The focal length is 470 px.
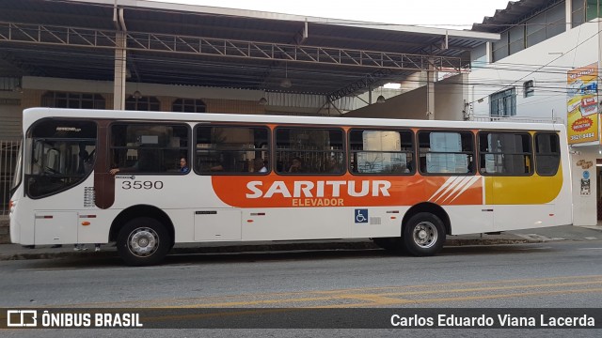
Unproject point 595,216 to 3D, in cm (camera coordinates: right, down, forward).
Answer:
(1202, 194, 1911)

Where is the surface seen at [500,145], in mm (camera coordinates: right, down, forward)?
(4732, -568, 11094)

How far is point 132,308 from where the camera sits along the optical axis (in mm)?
5777

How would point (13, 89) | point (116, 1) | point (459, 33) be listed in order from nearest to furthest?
point (116, 1) < point (459, 33) < point (13, 89)

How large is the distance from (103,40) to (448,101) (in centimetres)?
1497

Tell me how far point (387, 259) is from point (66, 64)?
18448mm

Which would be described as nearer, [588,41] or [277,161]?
[277,161]

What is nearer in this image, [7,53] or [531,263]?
[531,263]

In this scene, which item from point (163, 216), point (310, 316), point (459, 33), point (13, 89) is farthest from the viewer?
point (13, 89)

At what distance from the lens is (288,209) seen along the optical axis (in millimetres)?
9820

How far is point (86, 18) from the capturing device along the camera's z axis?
52.9 ft

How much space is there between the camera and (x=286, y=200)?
9.83 meters

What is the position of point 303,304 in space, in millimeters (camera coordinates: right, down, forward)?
(30, 1731, 5969)

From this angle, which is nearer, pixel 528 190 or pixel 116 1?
pixel 528 190

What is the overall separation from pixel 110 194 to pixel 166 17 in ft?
29.8

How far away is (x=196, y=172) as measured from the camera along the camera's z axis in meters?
9.48

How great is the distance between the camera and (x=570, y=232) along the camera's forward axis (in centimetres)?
1658

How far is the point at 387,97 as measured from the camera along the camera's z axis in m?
30.8

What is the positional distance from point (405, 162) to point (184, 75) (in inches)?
629

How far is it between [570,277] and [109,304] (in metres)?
7.17

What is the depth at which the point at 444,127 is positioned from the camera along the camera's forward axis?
10.7m

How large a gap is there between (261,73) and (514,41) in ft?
44.6

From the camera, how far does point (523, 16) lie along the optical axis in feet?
80.3
